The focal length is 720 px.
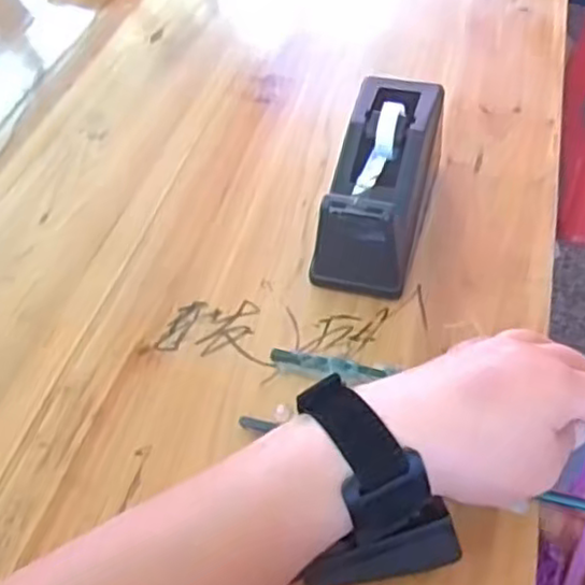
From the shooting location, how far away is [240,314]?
457 mm

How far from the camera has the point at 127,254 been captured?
50.2 cm

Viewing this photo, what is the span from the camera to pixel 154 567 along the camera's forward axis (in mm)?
286

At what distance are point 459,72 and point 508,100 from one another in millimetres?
55

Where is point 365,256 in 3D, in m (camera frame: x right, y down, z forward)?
(0.044, -0.022, 0.433)

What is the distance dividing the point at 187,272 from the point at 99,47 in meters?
0.321

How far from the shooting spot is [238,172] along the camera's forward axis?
1.804ft

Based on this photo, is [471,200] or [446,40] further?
[446,40]

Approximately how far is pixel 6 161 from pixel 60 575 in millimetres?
391

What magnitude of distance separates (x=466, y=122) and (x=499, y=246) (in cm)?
13.7

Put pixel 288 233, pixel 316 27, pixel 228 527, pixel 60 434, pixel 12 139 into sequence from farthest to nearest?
pixel 316 27, pixel 12 139, pixel 288 233, pixel 60 434, pixel 228 527

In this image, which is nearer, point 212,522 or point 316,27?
point 212,522

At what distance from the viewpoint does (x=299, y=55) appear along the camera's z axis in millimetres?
655

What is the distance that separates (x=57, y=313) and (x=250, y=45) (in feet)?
1.121

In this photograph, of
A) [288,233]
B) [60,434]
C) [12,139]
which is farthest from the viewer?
[12,139]

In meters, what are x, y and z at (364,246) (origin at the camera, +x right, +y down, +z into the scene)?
(0.043, -0.028, 0.429)

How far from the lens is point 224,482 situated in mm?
302

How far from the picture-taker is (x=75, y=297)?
48.0 cm

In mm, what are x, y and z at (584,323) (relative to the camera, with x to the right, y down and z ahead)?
(532, 54, 1306)

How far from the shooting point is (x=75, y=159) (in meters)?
0.578

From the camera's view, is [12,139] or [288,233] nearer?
[288,233]

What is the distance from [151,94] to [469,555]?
0.458 meters

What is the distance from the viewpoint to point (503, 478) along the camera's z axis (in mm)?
305
